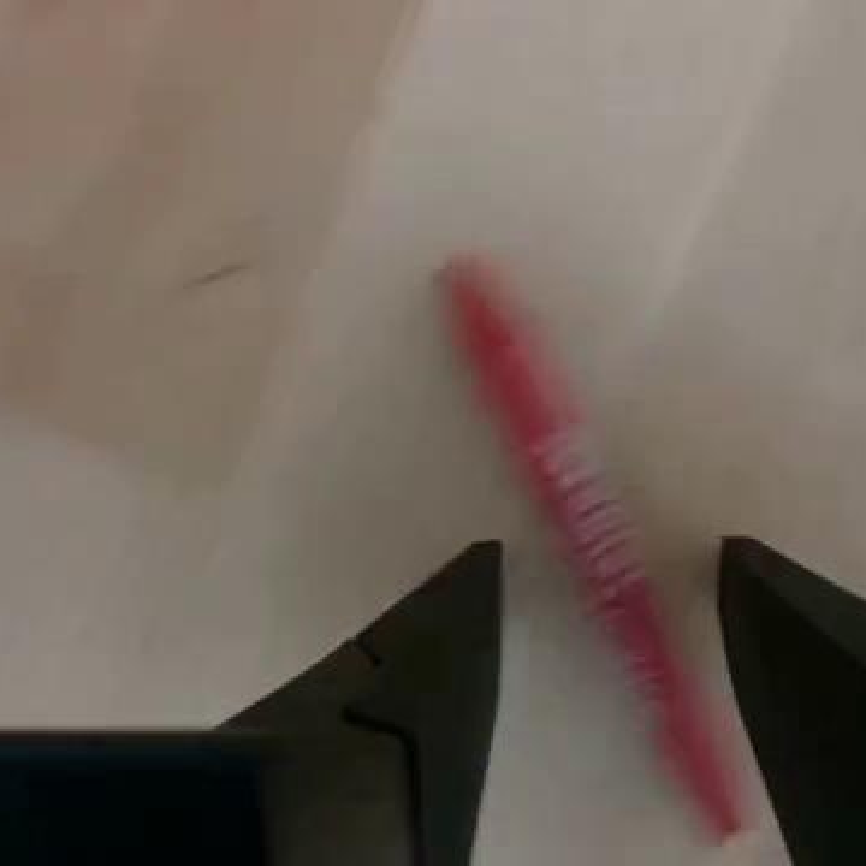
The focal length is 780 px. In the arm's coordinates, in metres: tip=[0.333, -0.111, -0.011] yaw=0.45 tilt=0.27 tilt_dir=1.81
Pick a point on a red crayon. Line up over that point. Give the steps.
Red crayon: pixel (525, 395)
Going straight down, the gripper lands at: (607, 568)
Gap right in the picture ≈ -0.012 m
Gap up in the picture ≈ 0.024 m
Picture right, in the arm's axes = (cos(yaw), sin(yaw)) = (cos(0.45), sin(0.45)) = (0.900, 0.435)
Picture up, in the arm's axes = (-sin(yaw), cos(yaw)) = (-0.435, 0.900)
Move = gap right × picture right + gap up × picture up = -0.012 × (0.900, 0.435) + 0.024 × (-0.435, 0.900) = (-0.021, 0.016) m
Target = tip + move = (0.333, -0.111) + (-0.021, 0.016) = (0.312, -0.095) m
Distance to move = √((-0.021)² + 0.016²) = 0.026 m
Already lined up (within 0.02 m)? 0.026 ≥ 0.02, so no
